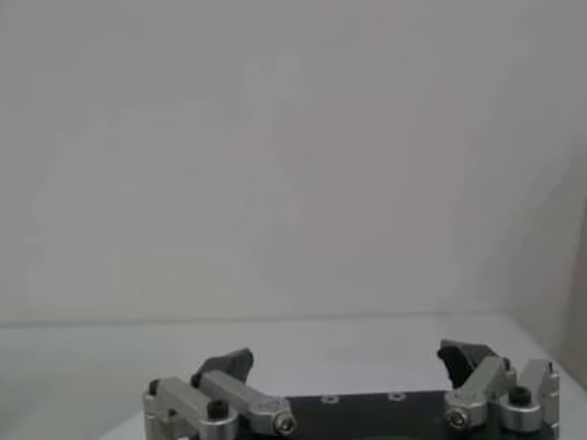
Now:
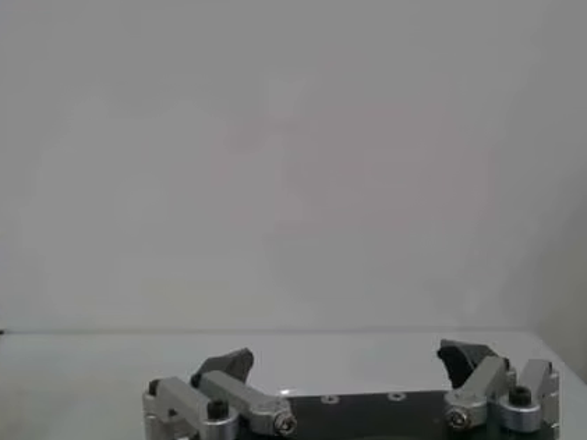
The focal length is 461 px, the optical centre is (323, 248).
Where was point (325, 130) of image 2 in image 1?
[301, 116]
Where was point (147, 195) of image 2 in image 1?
[122, 183]
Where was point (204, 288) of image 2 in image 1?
[181, 276]
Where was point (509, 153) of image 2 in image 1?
[481, 139]
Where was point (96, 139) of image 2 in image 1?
[69, 126]
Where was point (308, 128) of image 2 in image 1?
[284, 115]
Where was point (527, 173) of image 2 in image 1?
[499, 158]
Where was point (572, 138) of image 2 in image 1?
[542, 124]
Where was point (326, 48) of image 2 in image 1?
[301, 34]
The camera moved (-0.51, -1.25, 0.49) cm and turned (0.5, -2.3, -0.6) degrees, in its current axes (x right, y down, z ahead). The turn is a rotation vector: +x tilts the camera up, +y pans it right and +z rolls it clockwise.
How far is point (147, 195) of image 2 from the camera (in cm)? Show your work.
Match in image 1: (122, 183)
Lens distortion: small
Corrected for the turn = (122, 183) rotated by (-0.5, 2.3, 0.6) degrees = (145, 186)
Parallax in y = 186 - 195 = -9 px, too small to triangulate
Estimated depth ≈ 58.0 cm
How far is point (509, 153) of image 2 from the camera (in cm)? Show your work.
Match in image 1: (481, 139)
Lens distortion: small
Corrected for the turn = (481, 139) rotated by (-0.5, 2.3, 0.6) degrees = (503, 143)
Parallax in y = 143 - 153 = -10 px
Pixels from centre = 143 - 248 = -105 px
Depth = (focal length * move down - pixels from centre * move ahead) / parallax = (461 * (-1.25) - (-105) * 0.49) / (-10) = (-576.25 - (-51.45)) / (-10) = -524.8 / (-10) = 52.5 cm
